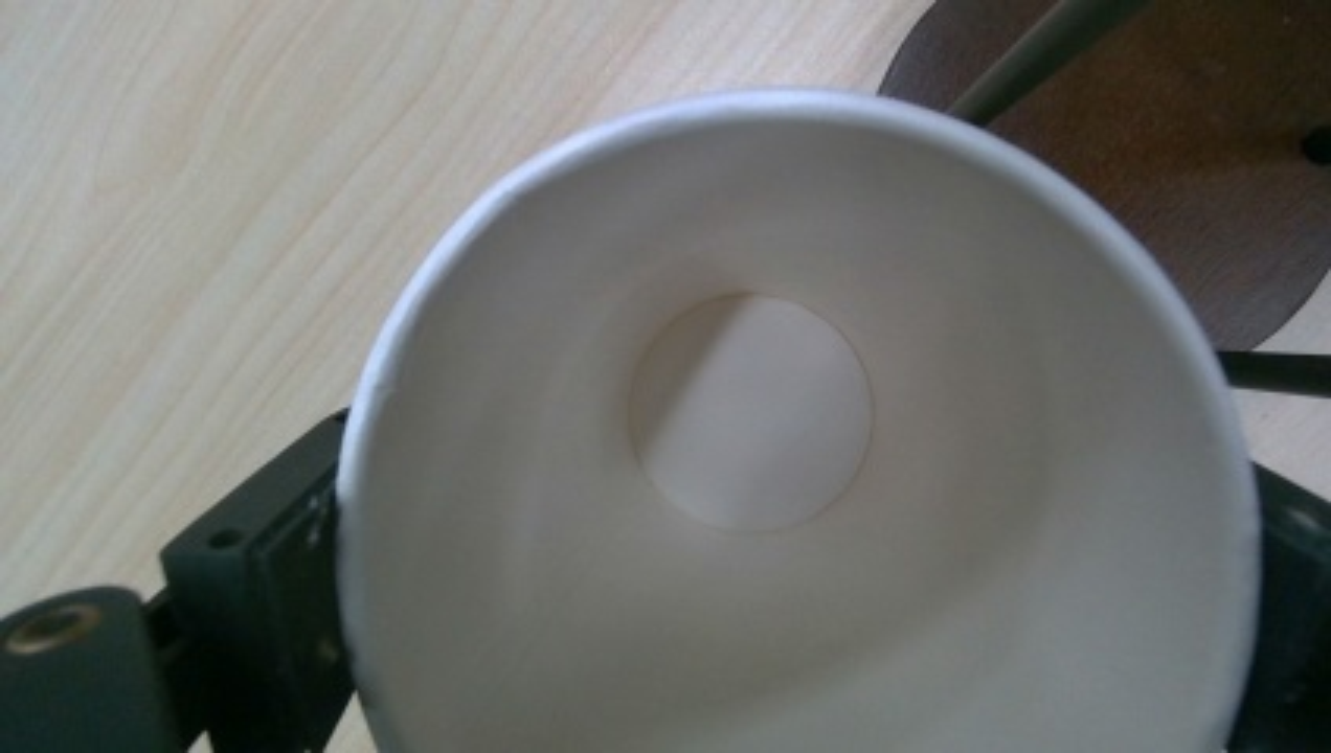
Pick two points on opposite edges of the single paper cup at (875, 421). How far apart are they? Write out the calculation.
True size ≈ 8.1 cm
Endpoints: (353, 421), (1232, 421)
Size in the image = 1232 − 353 = 879 px
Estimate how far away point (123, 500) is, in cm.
18.7
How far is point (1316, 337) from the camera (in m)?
0.161
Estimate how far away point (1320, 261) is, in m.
0.151
